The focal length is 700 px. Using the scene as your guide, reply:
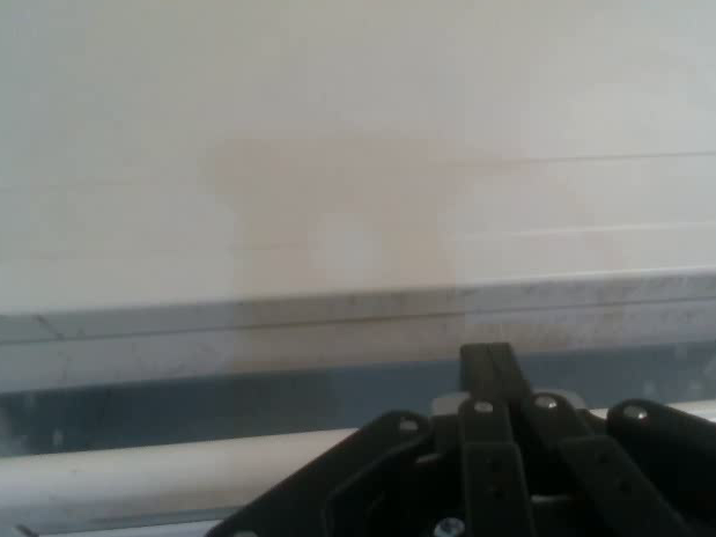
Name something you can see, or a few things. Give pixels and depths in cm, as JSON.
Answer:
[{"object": "pale handle bar", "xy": [167, 465], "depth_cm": 20.5}]

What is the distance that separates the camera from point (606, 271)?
0.234 metres

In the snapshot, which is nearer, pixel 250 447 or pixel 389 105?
pixel 250 447

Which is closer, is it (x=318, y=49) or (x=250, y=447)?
(x=250, y=447)

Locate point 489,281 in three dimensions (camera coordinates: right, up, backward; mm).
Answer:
(43, -4, -230)

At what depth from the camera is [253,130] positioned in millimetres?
264

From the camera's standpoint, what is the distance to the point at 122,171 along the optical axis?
0.249 m

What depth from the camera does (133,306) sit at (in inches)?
8.58

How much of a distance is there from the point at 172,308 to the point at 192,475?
0.051 meters

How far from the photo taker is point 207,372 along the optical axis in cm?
24.8

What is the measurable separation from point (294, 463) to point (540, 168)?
13.9 centimetres

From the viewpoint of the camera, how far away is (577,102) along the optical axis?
28.2 cm

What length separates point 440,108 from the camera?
276 millimetres

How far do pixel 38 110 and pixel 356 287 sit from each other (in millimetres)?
141

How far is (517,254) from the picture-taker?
23.6cm

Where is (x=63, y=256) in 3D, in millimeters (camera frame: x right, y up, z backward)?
(-94, 4, -227)

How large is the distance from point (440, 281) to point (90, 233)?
0.380 feet

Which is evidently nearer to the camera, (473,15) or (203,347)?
(203,347)
